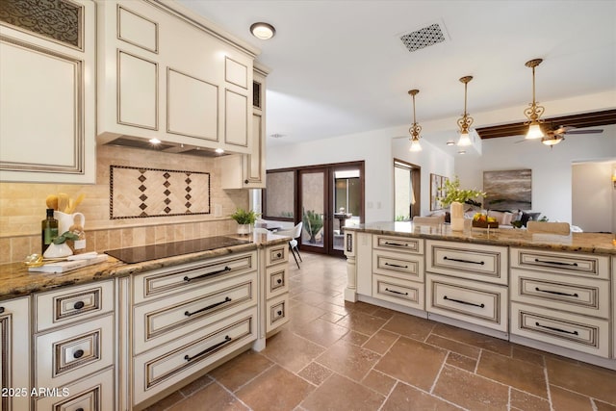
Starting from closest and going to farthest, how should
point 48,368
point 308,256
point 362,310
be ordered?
point 48,368
point 362,310
point 308,256

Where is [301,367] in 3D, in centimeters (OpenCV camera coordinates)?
(-5, 124, 198)

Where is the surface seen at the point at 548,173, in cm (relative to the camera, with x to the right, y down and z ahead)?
(667, -88, 715)

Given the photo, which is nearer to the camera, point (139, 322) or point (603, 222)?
point (139, 322)

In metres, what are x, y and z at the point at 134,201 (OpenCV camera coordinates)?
(-1.38, -0.03, 2.04)

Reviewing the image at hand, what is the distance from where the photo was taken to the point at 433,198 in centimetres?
697

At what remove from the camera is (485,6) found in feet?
5.94

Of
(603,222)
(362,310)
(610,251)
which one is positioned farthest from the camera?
(603,222)

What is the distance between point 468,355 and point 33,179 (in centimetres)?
321

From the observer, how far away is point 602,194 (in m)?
7.44

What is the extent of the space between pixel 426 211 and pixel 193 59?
616 cm

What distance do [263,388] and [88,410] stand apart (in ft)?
3.14

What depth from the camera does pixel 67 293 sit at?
4.12ft

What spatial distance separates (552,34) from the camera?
211 cm

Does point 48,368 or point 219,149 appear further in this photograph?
point 219,149

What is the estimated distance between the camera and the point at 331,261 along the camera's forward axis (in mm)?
5355

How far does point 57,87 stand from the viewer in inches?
56.1

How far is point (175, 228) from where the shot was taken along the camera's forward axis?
2252 millimetres

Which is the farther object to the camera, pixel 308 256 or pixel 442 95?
pixel 308 256

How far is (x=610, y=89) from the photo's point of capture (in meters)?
3.17

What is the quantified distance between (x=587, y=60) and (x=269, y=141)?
511 centimetres

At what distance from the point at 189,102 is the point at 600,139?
9.60 metres

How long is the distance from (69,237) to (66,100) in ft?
2.56
